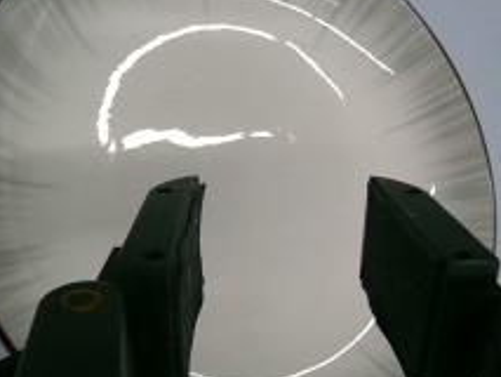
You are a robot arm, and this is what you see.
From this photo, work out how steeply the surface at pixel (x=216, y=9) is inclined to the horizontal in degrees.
18 deg

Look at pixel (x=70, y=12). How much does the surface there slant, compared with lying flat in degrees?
46 deg

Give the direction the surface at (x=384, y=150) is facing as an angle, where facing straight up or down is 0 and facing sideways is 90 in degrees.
31 deg

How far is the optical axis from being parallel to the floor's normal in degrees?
27 deg

